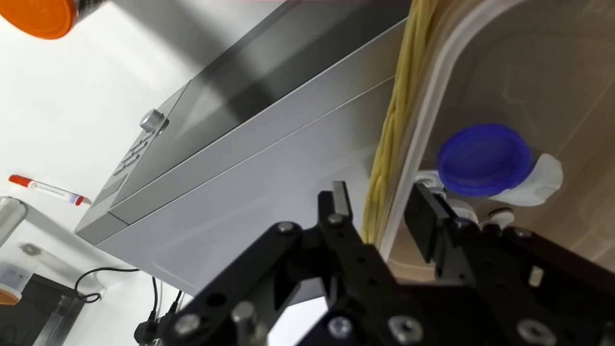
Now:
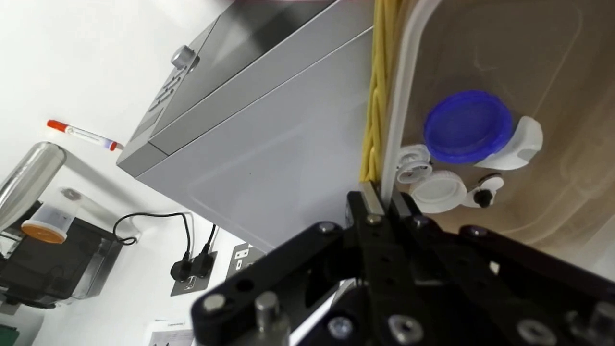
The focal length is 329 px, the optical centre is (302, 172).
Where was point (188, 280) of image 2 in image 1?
[152, 344]
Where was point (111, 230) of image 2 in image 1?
[73, 287]
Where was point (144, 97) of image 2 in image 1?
[114, 153]
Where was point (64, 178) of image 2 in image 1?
[23, 233]
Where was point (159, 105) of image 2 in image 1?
[124, 170]
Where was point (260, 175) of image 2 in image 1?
[223, 242]
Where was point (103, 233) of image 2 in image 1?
[64, 290]
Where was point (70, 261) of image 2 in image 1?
[24, 323]
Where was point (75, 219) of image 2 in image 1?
[33, 276]
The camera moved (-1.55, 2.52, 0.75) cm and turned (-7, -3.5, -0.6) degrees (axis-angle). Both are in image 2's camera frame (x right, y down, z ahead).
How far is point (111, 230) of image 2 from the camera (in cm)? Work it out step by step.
In image 1: (73, 287)
Lens distortion: small
With the camera's turn undone = (73, 287) rotated by (7, 3.5, 0.6) degrees = (108, 238)
Disparity in y = 238 - 230 = 8 px, too small to triangulate
Estimated depth ~ 111.8 cm
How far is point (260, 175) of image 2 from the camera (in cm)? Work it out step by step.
In image 1: (223, 242)
Lens distortion: small
With the camera's turn undone = (223, 242) rotated by (7, 3.5, 0.6) degrees = (245, 200)
Disparity in y = 200 - 175 = 25 px
Pixels from centre = 200 - 172 = 28 px
Depth = (focal length * move down - pixels from centre * move ahead) / disparity = (329 * 2.52 - 28 * 0.75) / 25 = (829.08 - 21) / 25 = 808.08 / 25 = 32.3 cm
